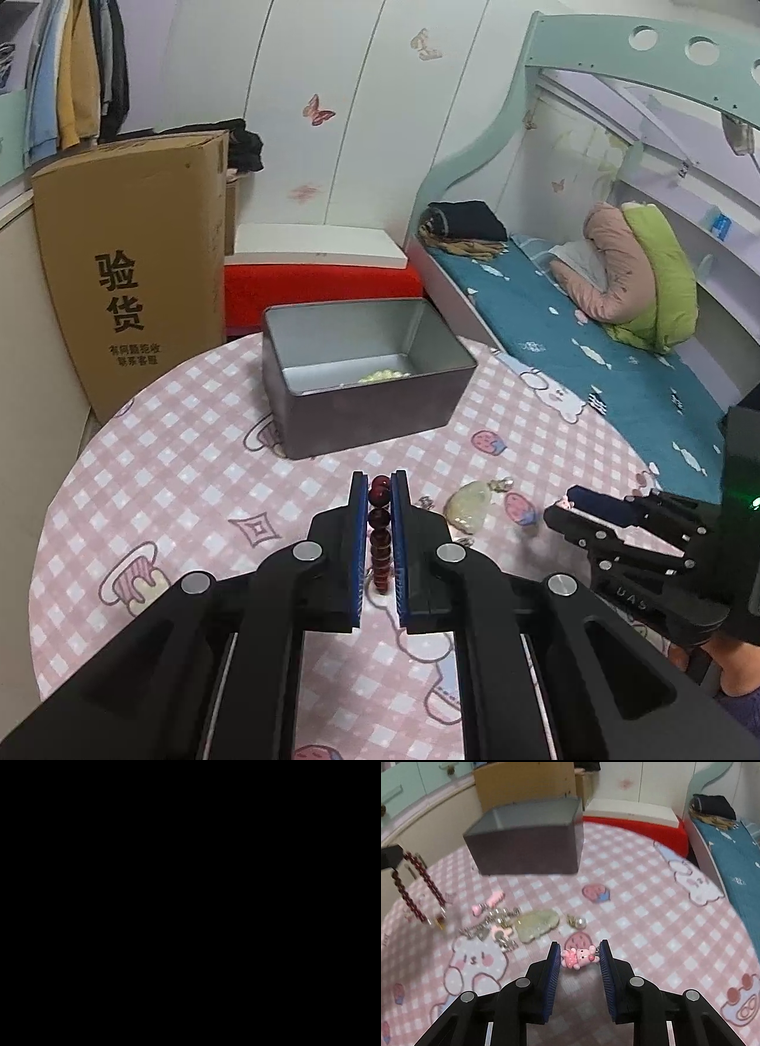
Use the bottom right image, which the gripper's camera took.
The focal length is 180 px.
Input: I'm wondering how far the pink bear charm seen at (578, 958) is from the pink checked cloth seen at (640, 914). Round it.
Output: 8 cm.
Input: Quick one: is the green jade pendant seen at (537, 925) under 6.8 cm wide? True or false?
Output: True.
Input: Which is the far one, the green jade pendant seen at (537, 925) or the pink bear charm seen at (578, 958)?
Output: The green jade pendant.
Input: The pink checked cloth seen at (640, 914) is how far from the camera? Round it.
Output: 18 cm.
